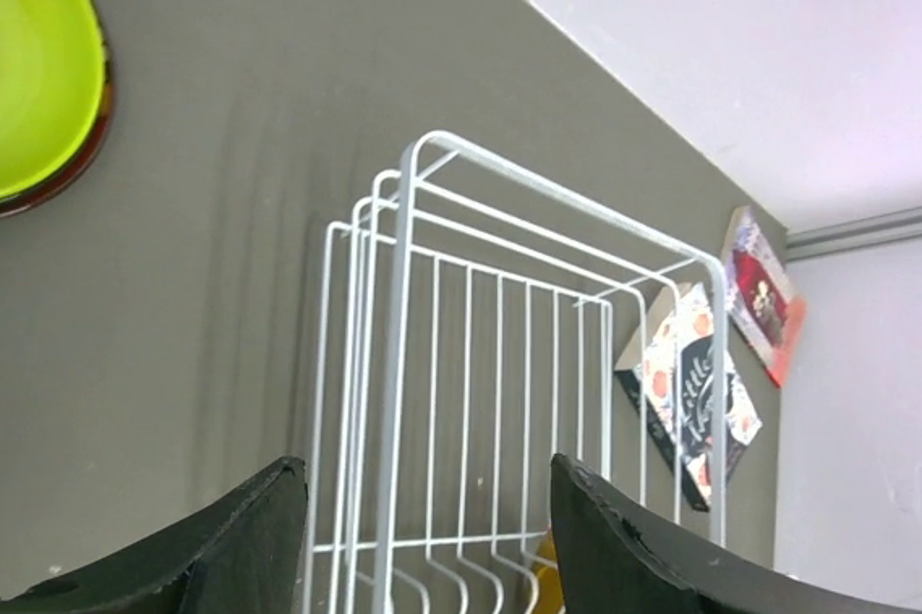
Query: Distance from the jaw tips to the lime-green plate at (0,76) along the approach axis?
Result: Approximately 19.6 centimeters.
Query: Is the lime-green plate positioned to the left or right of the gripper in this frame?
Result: That's left.
